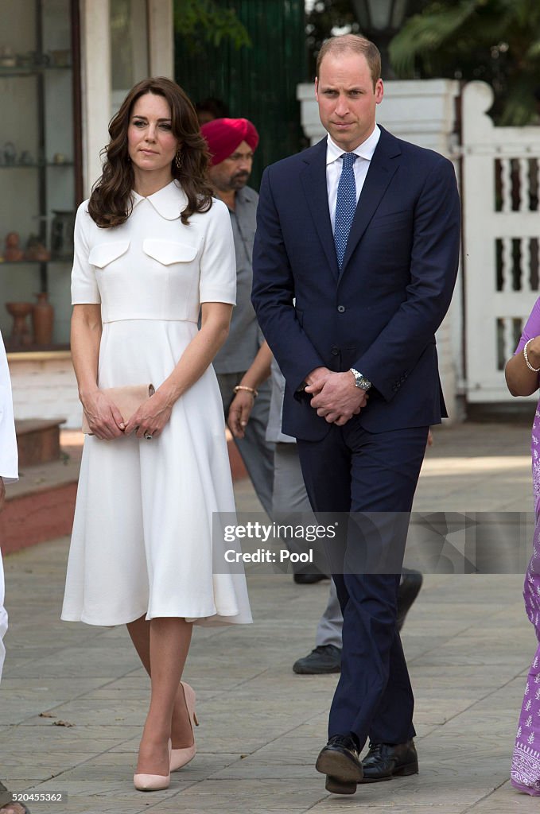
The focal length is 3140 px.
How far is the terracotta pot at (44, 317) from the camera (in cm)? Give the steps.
Edges: (43, 292), (42, 349)
Real size ≈ 41.8 cm
Apparent size = √((43 − 42)² + (349 − 292)²) = 57 px
Depth = focal length × real size / apparent size = 3140 × 41.8 / 57 = 2302.7 cm
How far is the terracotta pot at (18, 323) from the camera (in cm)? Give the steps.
Edges: (19, 301), (19, 350)
Real size ≈ 35.9 cm
Apparent size = 350 − 301 = 49 px
Depth = focal length × real size / apparent size = 3140 × 35.9 / 49 = 2300.5 cm
